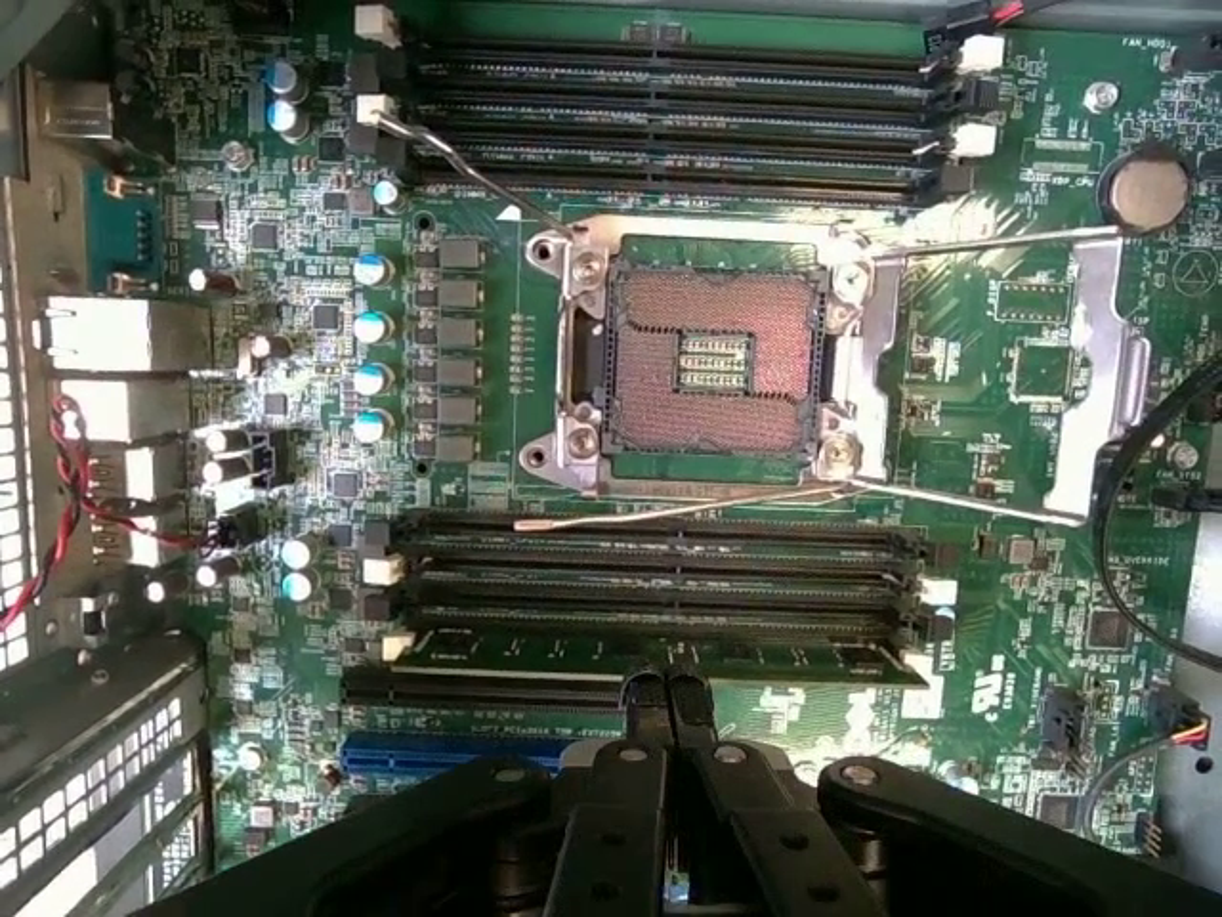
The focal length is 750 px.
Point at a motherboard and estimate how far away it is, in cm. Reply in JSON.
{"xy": [753, 348], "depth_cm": 20.4}
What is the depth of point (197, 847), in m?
0.220
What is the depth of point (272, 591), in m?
0.215
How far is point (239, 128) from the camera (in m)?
0.198
